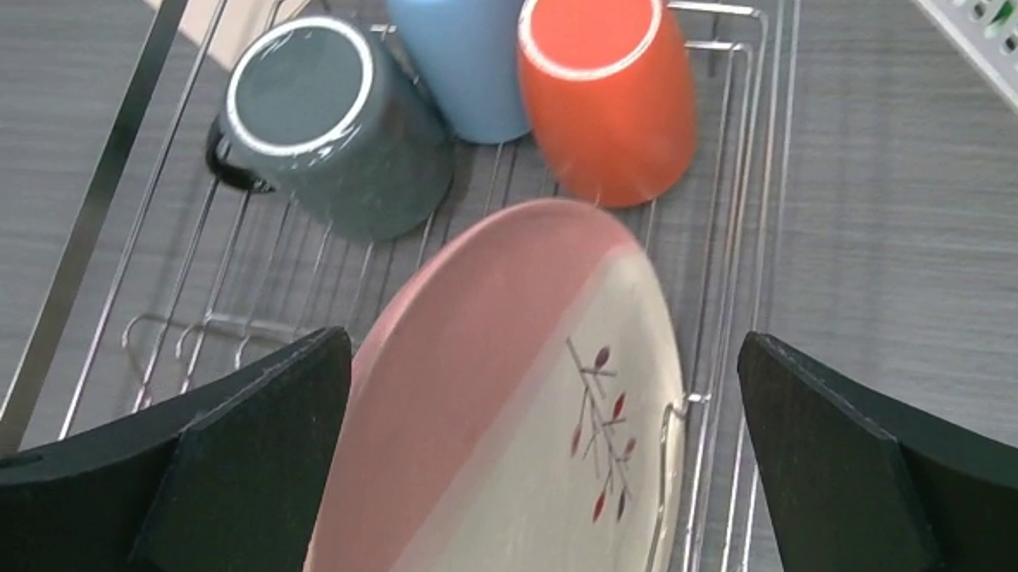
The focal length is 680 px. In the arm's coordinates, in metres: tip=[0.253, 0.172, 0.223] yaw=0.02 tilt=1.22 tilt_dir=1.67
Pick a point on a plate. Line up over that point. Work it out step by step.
Plate: at (491, 541)
Going straight down, the gripper lands at: (610, 416)
Gap right in the picture ≈ -0.031 m
Gap up in the picture ≈ -0.044 m
Picture right, in the arm's axes = (cos(yaw), sin(yaw)) = (cos(0.02), sin(0.02)) = (1.000, 0.020)
Picture up, in the arm's axes = (-sin(yaw), cos(yaw)) = (-0.020, 1.000)
Move = gap right · picture right + gap up · picture up = -0.031 · (1.000, 0.020) + (-0.044) · (-0.020, 1.000) = (-0.030, -0.045) m
Goal = tip + move = (0.253, 0.172) + (-0.030, -0.045) = (0.223, 0.127) m
Length of the move = √((-0.030)² + (-0.045)²) = 0.054 m
Lined up to begin with (within 0.02 m)? 0.054 ≥ 0.02, so no
